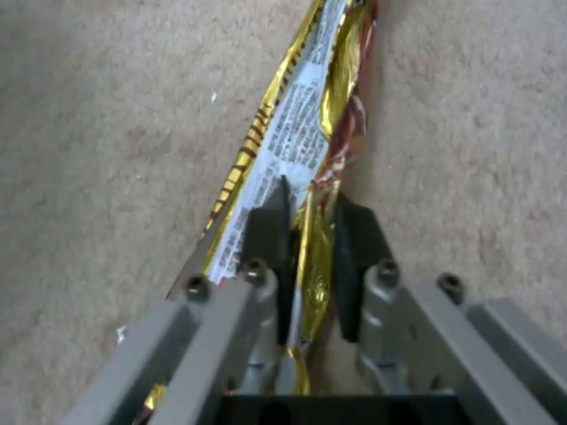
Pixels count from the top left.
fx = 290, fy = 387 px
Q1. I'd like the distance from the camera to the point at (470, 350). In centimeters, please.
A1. The camera is 6 cm from the point at (470, 350).

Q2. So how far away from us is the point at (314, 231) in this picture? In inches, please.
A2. It's about 4 in away.

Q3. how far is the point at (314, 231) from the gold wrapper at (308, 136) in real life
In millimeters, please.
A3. Approximately 31 mm.

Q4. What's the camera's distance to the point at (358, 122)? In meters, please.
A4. Roughly 0.12 m.

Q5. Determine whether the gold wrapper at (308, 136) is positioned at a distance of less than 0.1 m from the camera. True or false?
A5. false

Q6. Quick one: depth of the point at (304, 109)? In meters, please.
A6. The camera is 0.12 m from the point at (304, 109).

